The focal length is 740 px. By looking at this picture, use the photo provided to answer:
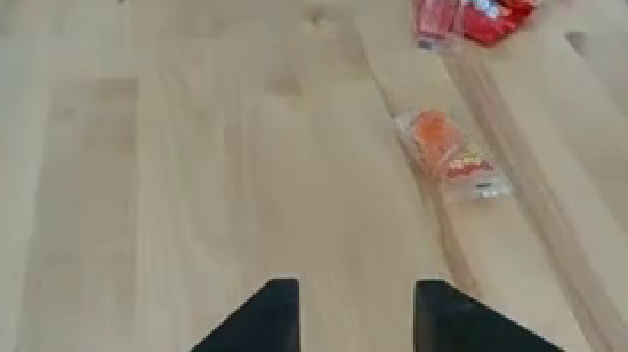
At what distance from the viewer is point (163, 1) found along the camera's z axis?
1.643ft

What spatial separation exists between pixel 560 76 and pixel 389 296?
0.217 metres

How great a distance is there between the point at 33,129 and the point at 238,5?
0.571 feet

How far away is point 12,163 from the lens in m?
0.371

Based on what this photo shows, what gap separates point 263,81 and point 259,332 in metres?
0.363

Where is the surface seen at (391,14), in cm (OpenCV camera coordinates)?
(5.3, -11.0, 50.6)

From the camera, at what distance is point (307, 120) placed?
1.357ft

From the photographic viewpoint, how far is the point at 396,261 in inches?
13.36

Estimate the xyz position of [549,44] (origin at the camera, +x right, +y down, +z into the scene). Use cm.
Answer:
(15.5, -8.7, 49.1)

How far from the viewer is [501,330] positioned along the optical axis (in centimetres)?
8.5

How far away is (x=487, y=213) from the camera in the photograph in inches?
14.46

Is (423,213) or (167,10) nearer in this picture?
(423,213)

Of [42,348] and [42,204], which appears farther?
[42,204]

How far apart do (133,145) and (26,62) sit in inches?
4.06

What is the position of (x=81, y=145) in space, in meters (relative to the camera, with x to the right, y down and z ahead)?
(-0.121, -0.016, 0.384)

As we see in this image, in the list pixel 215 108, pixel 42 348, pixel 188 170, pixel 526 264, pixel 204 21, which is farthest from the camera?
pixel 204 21

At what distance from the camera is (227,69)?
44.5 cm

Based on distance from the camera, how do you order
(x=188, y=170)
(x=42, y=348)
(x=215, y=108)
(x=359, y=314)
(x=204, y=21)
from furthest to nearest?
(x=204, y=21), (x=215, y=108), (x=188, y=170), (x=359, y=314), (x=42, y=348)

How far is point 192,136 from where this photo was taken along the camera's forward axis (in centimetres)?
39.6

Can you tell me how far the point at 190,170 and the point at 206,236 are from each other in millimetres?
47

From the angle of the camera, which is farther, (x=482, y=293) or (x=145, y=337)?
(x=482, y=293)

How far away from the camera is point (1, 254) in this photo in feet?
1.066

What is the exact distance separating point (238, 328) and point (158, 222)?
26.9 centimetres
